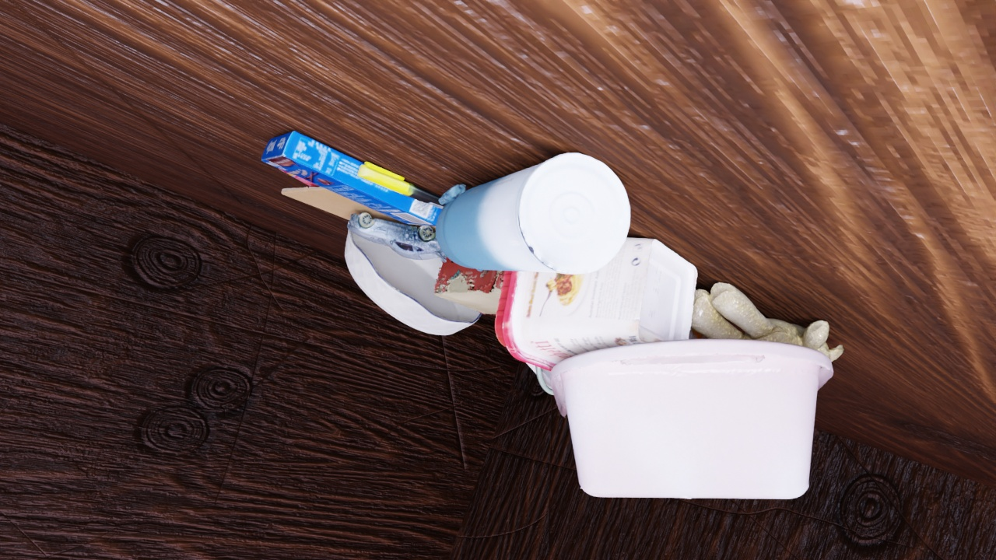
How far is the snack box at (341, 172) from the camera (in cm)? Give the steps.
Edge pixels: (267, 144), (438, 216)
Real size across the view ≈ 17.1 cm
Size in pixels = √((438 − 267)² + (216 − 144)²) = 186 px
Focal length ≈ 710 px
Depth = focal length × real size / size in pixels = 710 × 17.1 / 186 = 65.3 cm
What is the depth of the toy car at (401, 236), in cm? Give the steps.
Edge pixels: (347, 227), (439, 246)
Real size across the view ≈ 10.6 cm
Size in pixels = √((439 − 347)² + (246 − 227)²) = 94 px
Depth = focal length × real size / size in pixels = 710 × 10.6 / 94 = 80.1 cm
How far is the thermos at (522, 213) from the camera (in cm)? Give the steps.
Edge pixels: (438, 216), (631, 216)
Real size across the view ≈ 12.8 cm
Size in pixels = 631 − 438 = 193 px
Depth = focal length × real size / size in pixels = 710 × 12.8 / 193 = 47.1 cm
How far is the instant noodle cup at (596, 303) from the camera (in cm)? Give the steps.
Edge pixels: (495, 325), (696, 280)
Real size across the view ≈ 16.2 cm
Size in pixels = √((696 − 495)² + (325 − 280)²) = 206 px
Depth = focal length × real size / size in pixels = 710 × 16.2 / 206 = 55.8 cm
